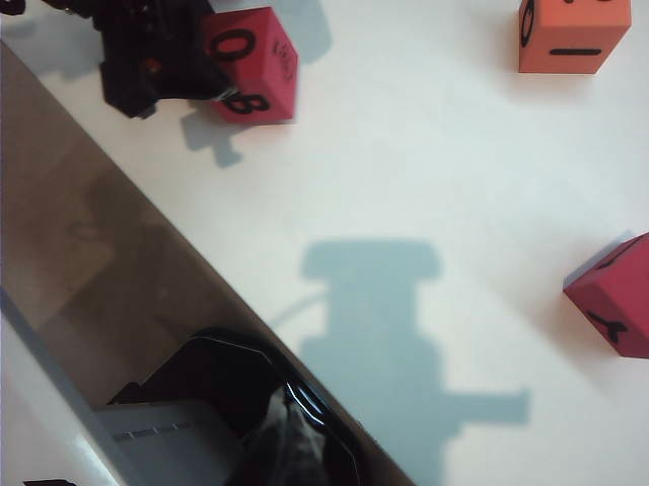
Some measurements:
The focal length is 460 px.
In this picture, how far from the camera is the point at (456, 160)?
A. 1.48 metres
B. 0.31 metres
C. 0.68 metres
B. 0.31 metres
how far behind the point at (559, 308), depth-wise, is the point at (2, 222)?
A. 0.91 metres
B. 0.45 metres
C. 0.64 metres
A. 0.91 metres
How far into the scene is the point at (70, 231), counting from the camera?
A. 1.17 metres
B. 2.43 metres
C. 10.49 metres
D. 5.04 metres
A. 1.17 metres
